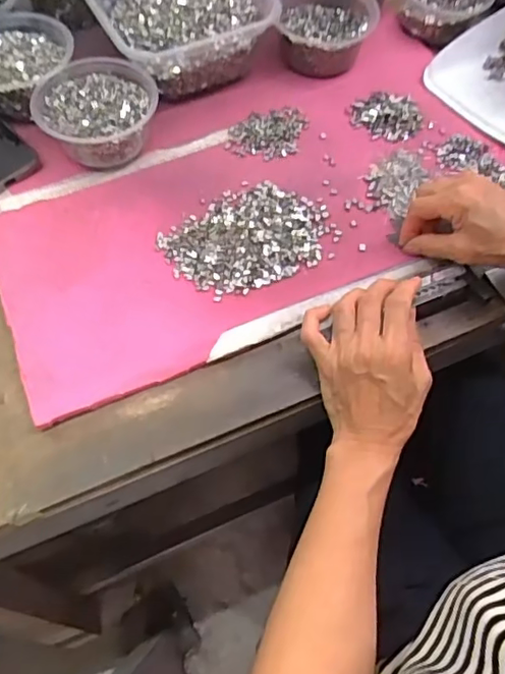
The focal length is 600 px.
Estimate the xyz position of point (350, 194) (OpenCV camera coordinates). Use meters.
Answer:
(0.094, -0.136, 0.565)

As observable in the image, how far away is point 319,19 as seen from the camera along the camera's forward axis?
25.79 inches

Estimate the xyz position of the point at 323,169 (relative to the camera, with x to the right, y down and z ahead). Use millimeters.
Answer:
(70, -165, 583)

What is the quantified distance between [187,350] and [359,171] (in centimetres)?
25.4

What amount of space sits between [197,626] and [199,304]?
737 millimetres

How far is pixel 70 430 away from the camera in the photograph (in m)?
0.468

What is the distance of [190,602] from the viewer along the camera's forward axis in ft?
3.436

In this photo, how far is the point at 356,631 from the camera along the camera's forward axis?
388mm

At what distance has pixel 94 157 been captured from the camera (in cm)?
55.5

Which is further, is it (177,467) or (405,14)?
(405,14)

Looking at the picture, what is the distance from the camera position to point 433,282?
1.632 ft

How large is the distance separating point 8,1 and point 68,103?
16.9 centimetres

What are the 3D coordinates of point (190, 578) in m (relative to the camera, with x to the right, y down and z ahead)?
(-0.107, 0.420, 1.067)

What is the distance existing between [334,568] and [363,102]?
45.9 centimetres

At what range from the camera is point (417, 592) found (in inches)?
21.49

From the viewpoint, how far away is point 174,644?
3.150ft

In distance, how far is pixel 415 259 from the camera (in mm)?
530

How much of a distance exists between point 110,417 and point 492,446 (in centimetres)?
36.3

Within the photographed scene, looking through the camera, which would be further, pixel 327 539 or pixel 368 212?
pixel 368 212

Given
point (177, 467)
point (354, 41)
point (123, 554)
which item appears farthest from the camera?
point (123, 554)

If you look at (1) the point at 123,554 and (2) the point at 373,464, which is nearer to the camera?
(2) the point at 373,464

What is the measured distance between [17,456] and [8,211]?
0.240 metres

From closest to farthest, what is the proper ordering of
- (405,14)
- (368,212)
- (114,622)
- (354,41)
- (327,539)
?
1. (327,539)
2. (368,212)
3. (354,41)
4. (405,14)
5. (114,622)
